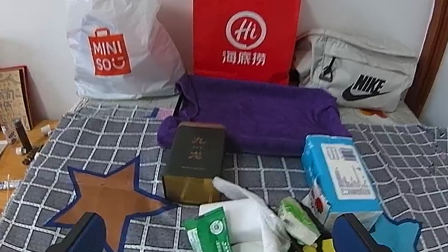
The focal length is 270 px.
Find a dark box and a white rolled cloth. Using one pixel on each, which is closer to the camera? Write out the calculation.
Dark box: at (195, 164), depth ≈ 36.9 cm
White rolled cloth: at (265, 231), depth ≈ 29.5 cm
Comparison: 29.5 < 36.9
Answer: white rolled cloth
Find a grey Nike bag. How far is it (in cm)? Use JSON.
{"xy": [358, 77], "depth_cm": 58.9}
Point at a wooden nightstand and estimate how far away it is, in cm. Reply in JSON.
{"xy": [2, 171], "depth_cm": 60.0}
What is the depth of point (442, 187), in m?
0.42
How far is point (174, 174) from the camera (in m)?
0.35
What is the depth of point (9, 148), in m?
0.68
